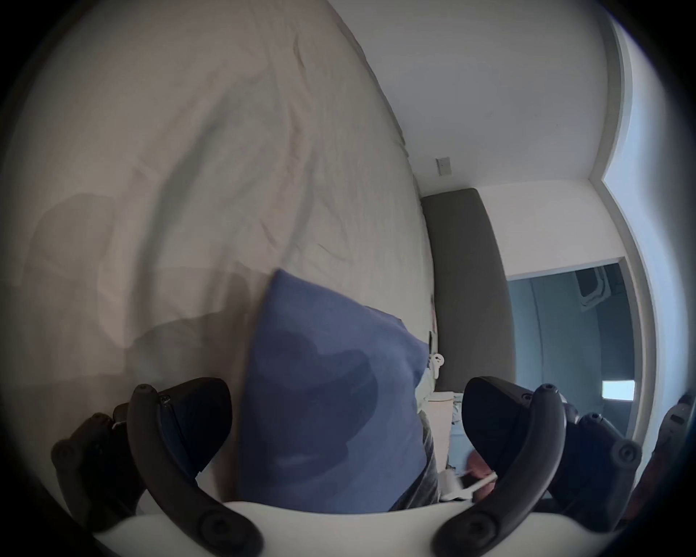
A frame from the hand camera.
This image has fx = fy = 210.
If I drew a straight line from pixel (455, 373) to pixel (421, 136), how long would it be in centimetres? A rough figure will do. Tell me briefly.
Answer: About 151 centimeters, straight-line.
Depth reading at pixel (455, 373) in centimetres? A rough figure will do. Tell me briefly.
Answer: 99 centimeters or so.
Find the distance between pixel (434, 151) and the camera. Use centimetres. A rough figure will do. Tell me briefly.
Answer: Roughly 120 centimeters from the viewpoint.
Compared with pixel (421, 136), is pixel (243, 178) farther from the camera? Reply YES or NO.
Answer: NO
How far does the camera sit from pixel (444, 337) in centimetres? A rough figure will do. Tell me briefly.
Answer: About 111 centimeters from the camera.
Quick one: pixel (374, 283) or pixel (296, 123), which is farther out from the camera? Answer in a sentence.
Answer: Pixel (374, 283) is the farther one.
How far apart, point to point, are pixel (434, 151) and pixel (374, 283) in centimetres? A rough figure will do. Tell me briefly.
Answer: Approximately 143 centimeters.
